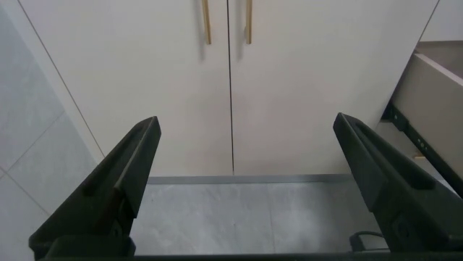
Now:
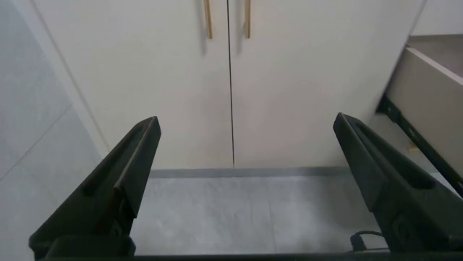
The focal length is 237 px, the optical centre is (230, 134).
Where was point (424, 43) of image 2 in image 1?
[433, 49]
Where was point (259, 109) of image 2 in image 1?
[260, 115]
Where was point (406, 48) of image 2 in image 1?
[414, 54]
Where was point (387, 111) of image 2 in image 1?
[393, 118]
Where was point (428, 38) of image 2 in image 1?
[438, 44]
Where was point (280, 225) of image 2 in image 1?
[281, 234]
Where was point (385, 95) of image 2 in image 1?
[392, 102]
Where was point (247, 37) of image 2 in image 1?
[248, 42]
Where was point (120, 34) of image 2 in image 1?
[115, 37]
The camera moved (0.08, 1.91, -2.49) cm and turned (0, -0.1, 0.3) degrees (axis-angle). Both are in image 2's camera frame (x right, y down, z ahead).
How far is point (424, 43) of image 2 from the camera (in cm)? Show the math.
In image 1: (433, 49)
Lens distortion: small
With the camera's turn undone = (433, 49) rotated by (0, 0.1, -0.3) degrees = (433, 48)
Shift in x = 433 - 424 = 9 px, too small to triangulate
Estimated depth ≈ 54.6 cm
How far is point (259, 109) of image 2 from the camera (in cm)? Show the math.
In image 1: (260, 115)
Lens distortion: small
With the camera's turn undone = (260, 115) rotated by (0, 0.1, -0.3) degrees = (260, 115)
Shift in y = 115 - 109 = 6 px, too small to triangulate
Estimated depth ≈ 65.6 cm
